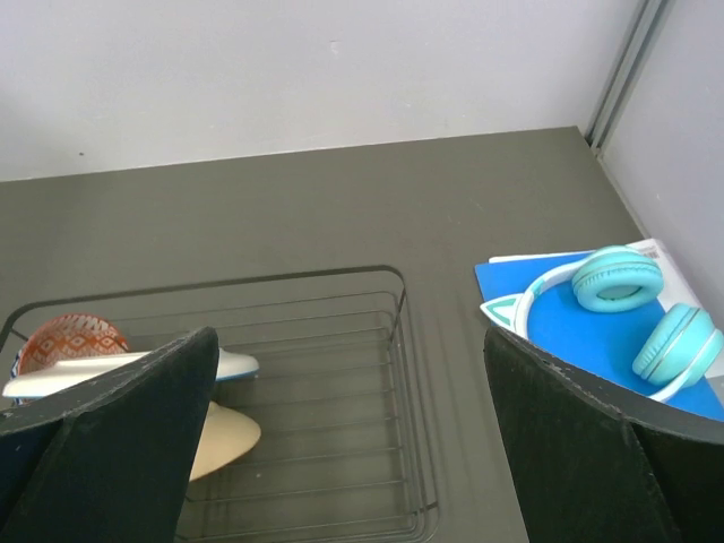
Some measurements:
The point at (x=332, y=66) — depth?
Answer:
63.5 centimeters.
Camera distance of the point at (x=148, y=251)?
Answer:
63.4 centimeters.
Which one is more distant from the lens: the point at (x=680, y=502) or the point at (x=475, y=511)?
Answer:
The point at (x=475, y=511).
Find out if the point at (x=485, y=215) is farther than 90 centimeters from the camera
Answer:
Nope.
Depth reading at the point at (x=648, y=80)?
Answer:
60.3 centimeters.
